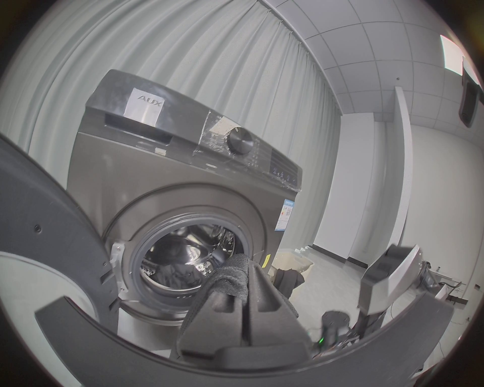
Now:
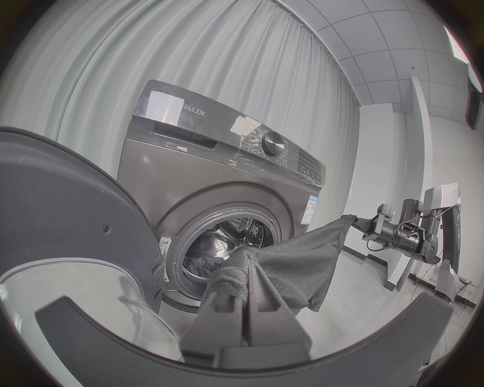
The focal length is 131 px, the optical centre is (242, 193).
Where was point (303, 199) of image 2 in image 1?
[277, 203]
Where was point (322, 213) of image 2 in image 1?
[299, 220]
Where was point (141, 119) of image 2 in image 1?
[94, 110]
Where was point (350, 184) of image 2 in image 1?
[329, 190]
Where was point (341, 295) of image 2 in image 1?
[323, 299]
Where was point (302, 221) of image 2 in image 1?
[277, 228]
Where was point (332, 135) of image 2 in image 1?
[312, 141]
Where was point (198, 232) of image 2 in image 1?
[154, 238]
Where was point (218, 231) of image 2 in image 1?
[188, 237]
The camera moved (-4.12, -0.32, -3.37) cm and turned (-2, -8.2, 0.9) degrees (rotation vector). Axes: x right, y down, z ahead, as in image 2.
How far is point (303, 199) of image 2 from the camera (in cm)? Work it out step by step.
Match in image 1: (277, 203)
Lens distortion: small
Corrected for the turn = (277, 203) rotated by (2, 8.2, -0.9) degrees = (298, 198)
Disparity in x = 298 - 303 = -5 px, too small to triangulate
Depth by eye ≈ 41.8 cm
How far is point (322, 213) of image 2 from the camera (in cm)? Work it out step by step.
Match in image 1: (299, 220)
Lens distortion: too large to triangulate
Depth by eye ≈ 160.9 cm
